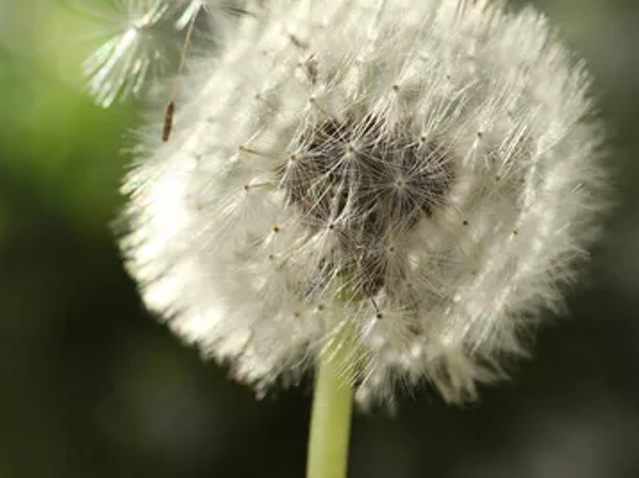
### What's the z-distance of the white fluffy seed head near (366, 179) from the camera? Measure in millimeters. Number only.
112

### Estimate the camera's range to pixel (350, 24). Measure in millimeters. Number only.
116

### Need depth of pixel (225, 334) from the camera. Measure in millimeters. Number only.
119

